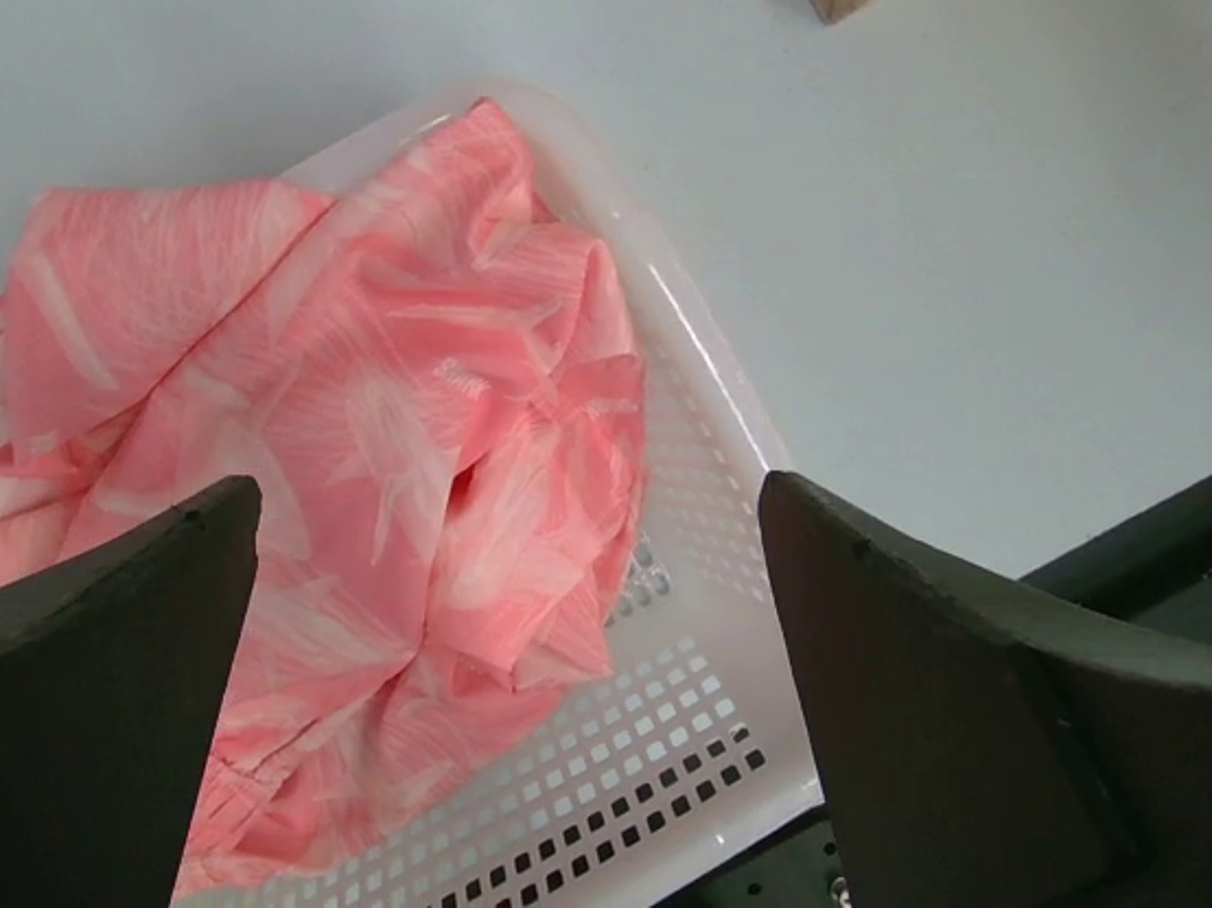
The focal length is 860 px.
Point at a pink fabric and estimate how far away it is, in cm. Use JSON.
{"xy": [403, 351], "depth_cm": 28.1}
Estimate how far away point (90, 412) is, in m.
0.277
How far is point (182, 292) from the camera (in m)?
0.261
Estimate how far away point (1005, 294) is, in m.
0.382
